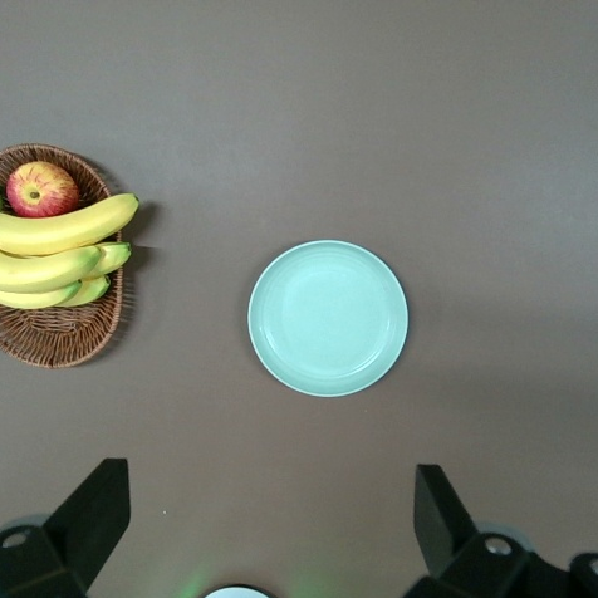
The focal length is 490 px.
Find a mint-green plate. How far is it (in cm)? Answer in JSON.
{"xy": [328, 319], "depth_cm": 62.8}
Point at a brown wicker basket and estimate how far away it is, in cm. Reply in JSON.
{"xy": [50, 336], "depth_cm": 64.7}
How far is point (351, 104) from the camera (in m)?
0.58
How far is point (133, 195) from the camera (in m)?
0.57
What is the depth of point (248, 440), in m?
0.67
